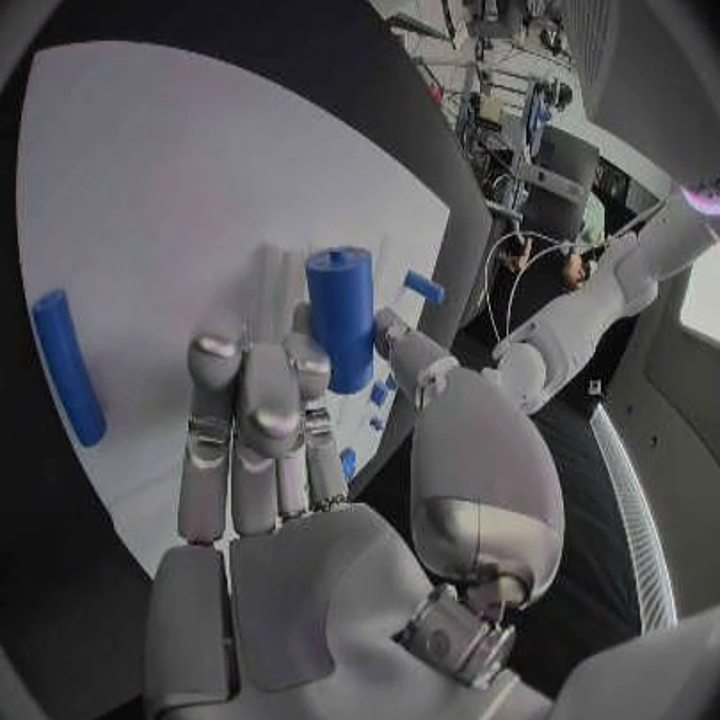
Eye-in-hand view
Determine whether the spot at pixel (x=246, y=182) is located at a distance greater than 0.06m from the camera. yes
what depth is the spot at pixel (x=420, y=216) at Somewhere near 0.242m.
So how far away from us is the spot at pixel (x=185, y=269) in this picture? It's about 0.088m away.
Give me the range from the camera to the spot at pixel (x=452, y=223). About 0.334m.
